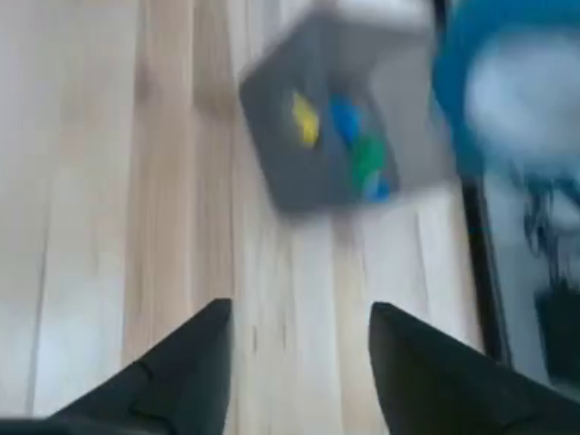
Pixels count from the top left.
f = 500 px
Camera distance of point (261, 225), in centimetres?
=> 35.7 cm
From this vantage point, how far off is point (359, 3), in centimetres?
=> 53.1 cm
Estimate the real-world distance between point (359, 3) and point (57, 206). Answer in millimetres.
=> 399 mm
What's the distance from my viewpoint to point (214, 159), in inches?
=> 13.5 in
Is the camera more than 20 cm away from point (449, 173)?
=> yes
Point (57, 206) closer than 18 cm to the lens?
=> no
